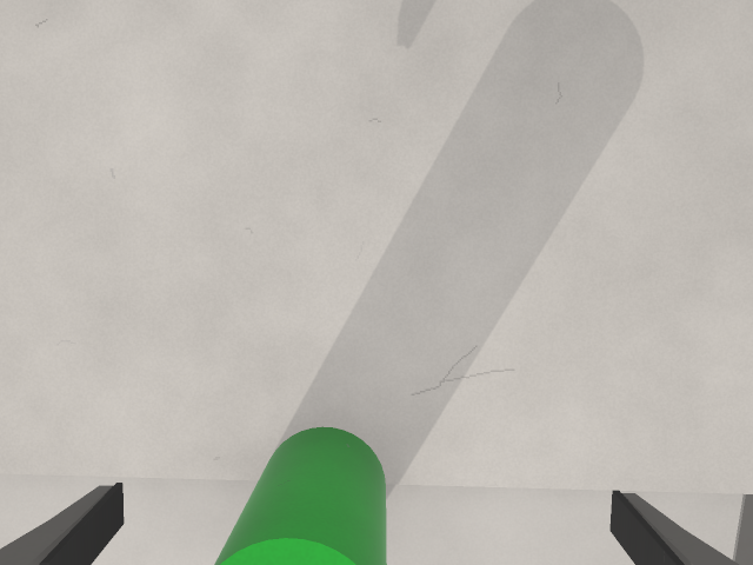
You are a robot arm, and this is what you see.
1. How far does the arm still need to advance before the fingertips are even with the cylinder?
roughly 7mm
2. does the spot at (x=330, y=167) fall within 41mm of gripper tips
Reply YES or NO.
NO
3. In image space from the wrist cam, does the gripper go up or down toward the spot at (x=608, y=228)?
up
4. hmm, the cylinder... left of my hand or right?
left
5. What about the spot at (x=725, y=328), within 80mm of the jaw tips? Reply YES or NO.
NO
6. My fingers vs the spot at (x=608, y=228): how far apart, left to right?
right: 69mm
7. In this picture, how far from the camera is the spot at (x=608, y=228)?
roughly 187mm
